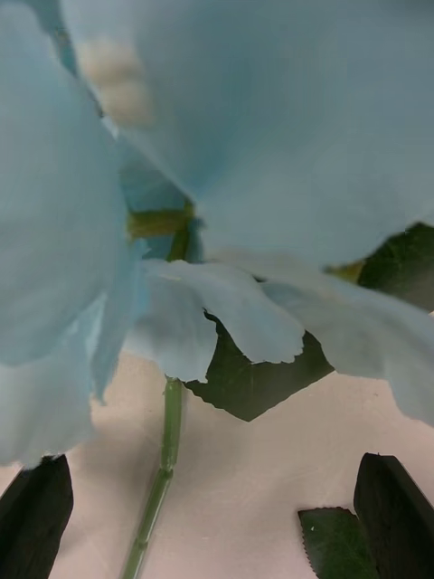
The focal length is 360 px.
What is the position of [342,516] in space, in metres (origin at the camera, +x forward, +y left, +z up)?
(0.138, -0.050, -0.089)

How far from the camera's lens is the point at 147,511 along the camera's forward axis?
126 millimetres

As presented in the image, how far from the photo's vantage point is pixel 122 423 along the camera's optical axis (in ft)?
0.38

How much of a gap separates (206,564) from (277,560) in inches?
1.13

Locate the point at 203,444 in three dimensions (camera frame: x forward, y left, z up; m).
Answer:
(0.123, 0.004, -0.054)

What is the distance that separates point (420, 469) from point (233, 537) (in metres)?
0.08

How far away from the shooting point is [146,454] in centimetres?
12.1

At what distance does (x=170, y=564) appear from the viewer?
13.4cm

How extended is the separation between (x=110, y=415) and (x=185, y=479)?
1.45 inches

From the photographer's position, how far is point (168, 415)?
0.12 metres

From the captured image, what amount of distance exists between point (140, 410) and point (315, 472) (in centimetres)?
7.1

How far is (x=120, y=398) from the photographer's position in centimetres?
11.4

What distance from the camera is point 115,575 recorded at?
0.13 metres

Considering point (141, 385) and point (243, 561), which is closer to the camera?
point (141, 385)

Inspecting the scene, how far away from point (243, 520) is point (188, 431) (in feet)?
0.15

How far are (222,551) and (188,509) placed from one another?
2.5cm

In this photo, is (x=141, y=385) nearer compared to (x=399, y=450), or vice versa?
(x=141, y=385)

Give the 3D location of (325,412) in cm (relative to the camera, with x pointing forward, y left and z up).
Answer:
(12.7, -4.0, -4.4)

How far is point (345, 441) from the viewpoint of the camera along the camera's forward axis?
0.13 m

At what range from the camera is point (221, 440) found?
124 mm
